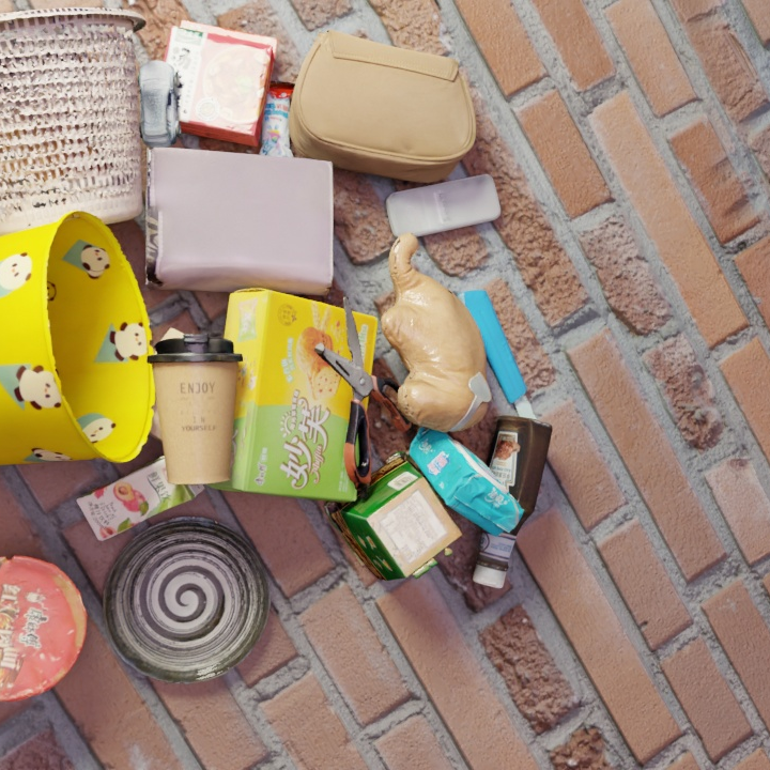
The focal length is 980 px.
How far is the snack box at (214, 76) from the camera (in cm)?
106.6
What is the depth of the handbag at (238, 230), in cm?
104.8
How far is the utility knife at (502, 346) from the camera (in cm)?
116.2
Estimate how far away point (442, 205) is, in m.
1.139
